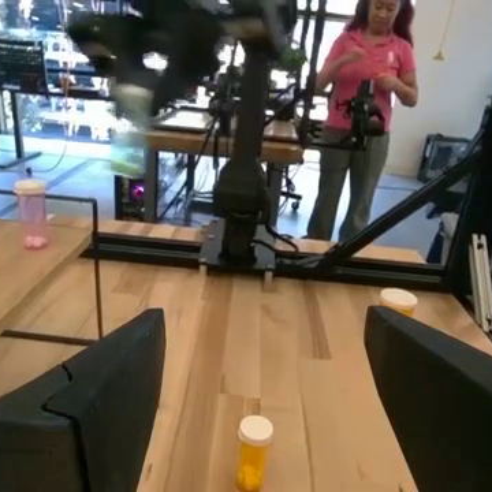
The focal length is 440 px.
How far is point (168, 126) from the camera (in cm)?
219.4
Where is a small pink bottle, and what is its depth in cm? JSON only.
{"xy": [30, 189], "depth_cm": 40.2}
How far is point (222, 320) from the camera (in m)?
0.604
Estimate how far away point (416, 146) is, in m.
5.019
